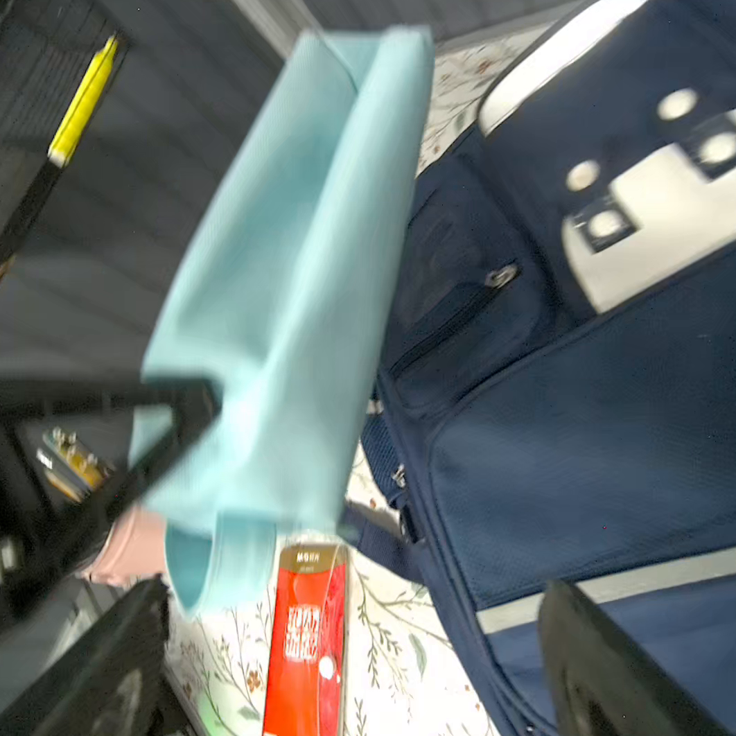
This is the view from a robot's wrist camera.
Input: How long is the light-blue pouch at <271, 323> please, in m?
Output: 0.245 m
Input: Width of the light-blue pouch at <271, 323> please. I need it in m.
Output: 0.083 m
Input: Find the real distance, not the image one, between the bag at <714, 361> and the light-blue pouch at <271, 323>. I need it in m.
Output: 0.195 m
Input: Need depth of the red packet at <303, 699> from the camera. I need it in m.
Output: 0.356 m
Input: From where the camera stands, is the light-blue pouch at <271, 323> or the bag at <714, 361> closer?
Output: the light-blue pouch
